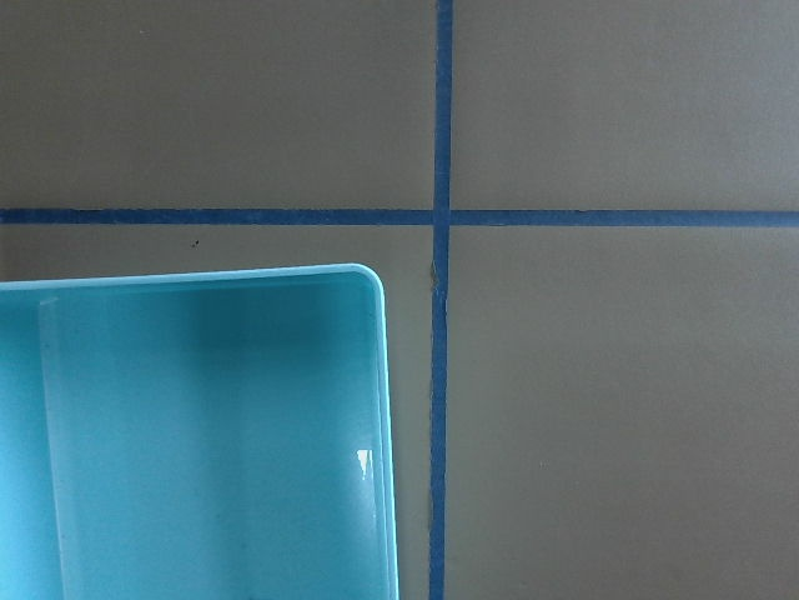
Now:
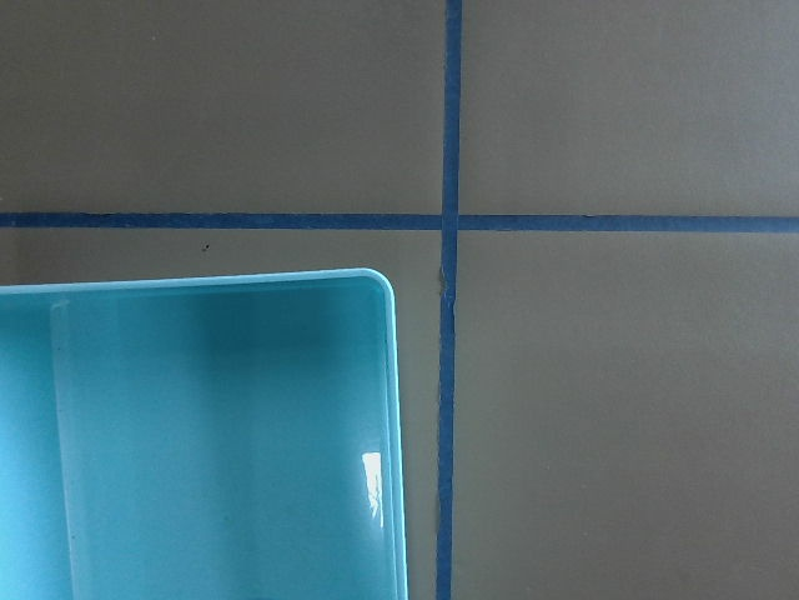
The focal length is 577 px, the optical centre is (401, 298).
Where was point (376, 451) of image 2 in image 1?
[368, 448]
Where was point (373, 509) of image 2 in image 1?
[366, 506]
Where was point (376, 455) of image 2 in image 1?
[368, 452]
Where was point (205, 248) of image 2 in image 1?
[195, 244]
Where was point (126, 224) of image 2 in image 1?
[115, 220]
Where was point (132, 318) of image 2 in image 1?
[122, 315]
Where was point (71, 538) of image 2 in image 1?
[61, 537]
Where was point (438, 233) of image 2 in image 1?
[430, 228]
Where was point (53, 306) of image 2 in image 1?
[40, 304]
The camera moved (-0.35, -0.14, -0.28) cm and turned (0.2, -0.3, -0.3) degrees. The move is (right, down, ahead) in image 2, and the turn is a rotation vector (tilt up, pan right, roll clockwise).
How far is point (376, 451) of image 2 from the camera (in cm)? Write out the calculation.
Match in image 1: (368, 448)
Lens distortion: small
Corrected for the turn = (368, 448) rotated by (-0.2, 0.3, 0.3) degrees = (370, 450)
Parallax in x = 370 − 376 = -6 px, too small to triangulate
Depth ≈ 38.8 cm
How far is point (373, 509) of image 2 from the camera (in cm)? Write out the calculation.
Match in image 1: (366, 506)
Lens distortion: small
Corrected for the turn = (366, 506) rotated by (-0.2, 0.3, 0.3) degrees = (368, 508)
Parallax in x = 368 − 373 = -5 px, too small to triangulate
Depth ≈ 38.9 cm
